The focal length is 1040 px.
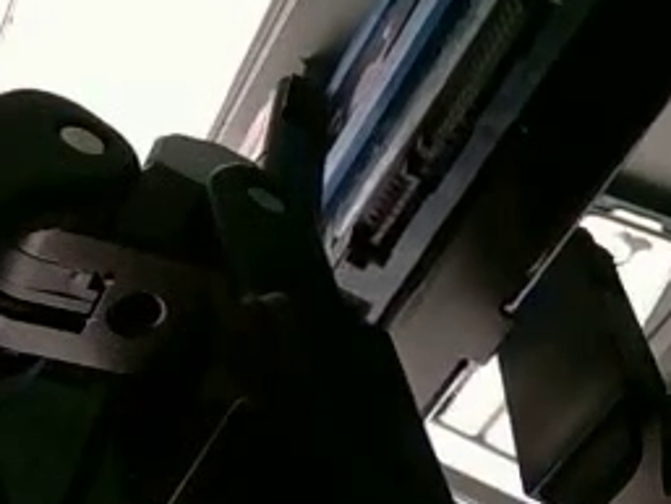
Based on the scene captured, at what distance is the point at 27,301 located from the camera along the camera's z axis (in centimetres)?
10.3

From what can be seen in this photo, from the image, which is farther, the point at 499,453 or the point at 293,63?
the point at 499,453

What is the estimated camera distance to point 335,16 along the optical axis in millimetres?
267

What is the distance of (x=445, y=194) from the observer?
12.4cm

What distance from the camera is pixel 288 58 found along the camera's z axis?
275 mm

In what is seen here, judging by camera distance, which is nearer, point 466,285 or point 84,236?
point 84,236

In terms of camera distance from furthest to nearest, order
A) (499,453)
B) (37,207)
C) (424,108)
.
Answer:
(499,453) > (424,108) > (37,207)

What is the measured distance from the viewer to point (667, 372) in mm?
304

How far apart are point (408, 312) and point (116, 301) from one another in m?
0.04

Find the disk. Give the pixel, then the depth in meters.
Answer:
(523,56), 0.116 meters

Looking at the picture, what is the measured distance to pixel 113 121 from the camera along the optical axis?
0.29 metres

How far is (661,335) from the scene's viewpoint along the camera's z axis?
0.959 ft

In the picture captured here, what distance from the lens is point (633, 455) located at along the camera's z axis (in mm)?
118

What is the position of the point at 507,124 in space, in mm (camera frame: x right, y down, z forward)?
(20, -15, 119)

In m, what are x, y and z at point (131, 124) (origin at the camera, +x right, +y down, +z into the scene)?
(-0.057, -0.036, 0.291)

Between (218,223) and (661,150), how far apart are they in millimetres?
193

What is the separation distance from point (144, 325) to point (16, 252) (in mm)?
15

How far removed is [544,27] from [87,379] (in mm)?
62
